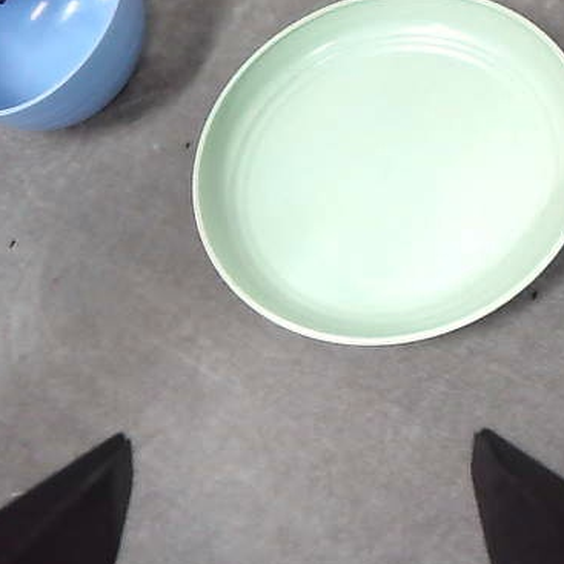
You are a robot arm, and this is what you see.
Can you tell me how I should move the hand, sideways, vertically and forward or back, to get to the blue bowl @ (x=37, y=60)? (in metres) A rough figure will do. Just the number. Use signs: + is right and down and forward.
[-0.17, -0.05, 0.37]
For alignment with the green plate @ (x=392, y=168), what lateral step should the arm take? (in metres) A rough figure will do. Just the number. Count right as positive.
0.05
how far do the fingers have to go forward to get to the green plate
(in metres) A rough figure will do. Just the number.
0.26
